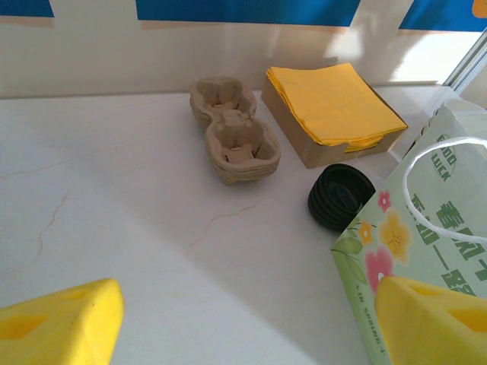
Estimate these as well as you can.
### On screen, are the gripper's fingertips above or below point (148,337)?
above

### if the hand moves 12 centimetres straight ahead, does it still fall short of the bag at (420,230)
yep

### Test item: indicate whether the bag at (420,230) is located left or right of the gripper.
right

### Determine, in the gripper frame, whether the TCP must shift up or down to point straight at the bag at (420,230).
down

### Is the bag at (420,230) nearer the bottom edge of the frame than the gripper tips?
nope

